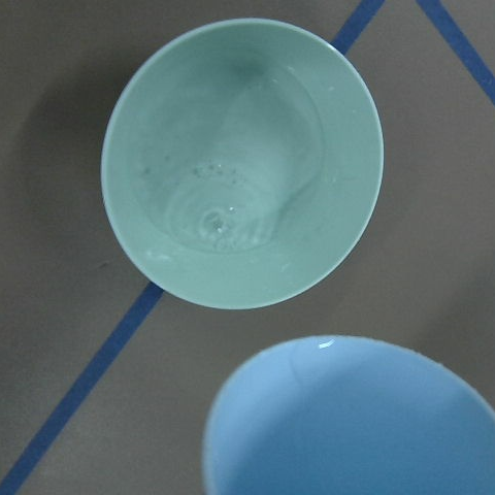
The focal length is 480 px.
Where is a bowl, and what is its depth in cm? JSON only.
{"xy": [243, 146], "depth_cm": 23.3}
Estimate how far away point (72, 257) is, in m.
0.22
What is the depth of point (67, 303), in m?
0.23
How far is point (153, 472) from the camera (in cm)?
28.5
